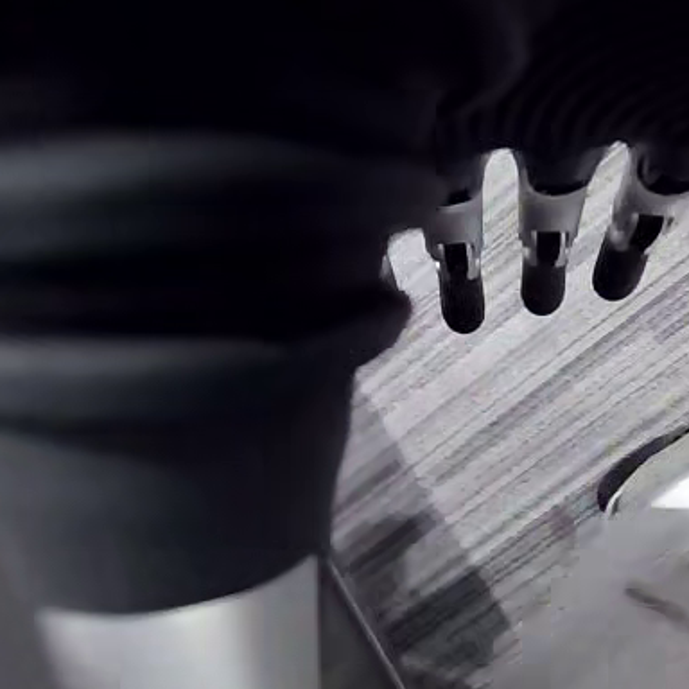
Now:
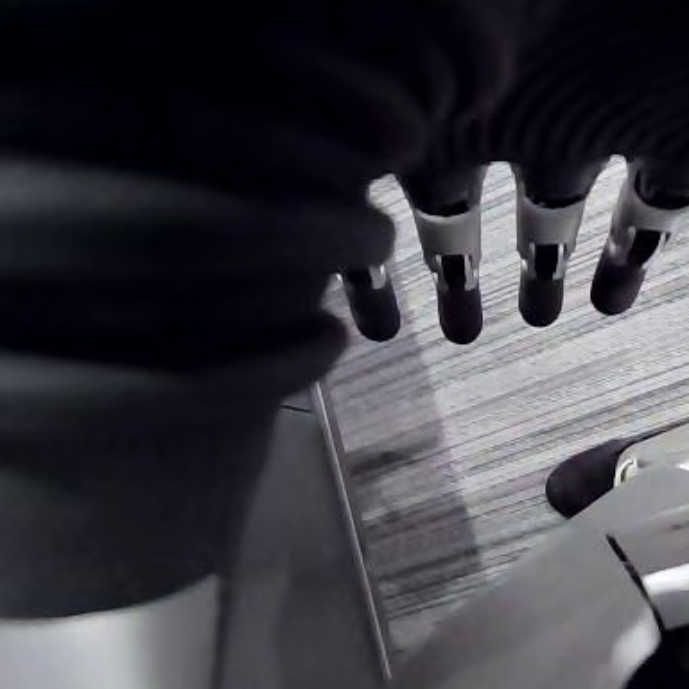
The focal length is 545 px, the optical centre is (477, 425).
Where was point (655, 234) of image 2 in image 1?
on the gripper
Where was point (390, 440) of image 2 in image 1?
[353, 475]
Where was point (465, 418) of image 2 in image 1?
[418, 433]
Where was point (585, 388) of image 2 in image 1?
[519, 370]
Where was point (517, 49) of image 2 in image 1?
on the gripper
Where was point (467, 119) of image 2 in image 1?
on the gripper
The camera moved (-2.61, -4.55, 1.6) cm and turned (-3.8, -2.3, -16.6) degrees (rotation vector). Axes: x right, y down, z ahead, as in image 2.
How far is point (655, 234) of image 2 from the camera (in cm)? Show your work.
Match in image 1: it moves with the camera, so can't triangulate
Depth ≈ 14.0 cm
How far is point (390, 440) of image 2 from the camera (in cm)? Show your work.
Match in image 1: (353, 475)
Lens distortion: small
With the camera's turn undone = (353, 475) rotated by (3.8, 2.3, 16.6) degrees = (372, 405)
Shift in y = 405 - 440 = -35 px
Pixels from centre = 405 - 425 = -20 px
Depth = (focal length * move down - pixels from centre * move ahead) / shift = (545 * (-4.55) - (-20) * 1.6) / (-35) = (-2479.75 - (-32)) / (-35) = -2447.75 / (-35) = 69.9 cm
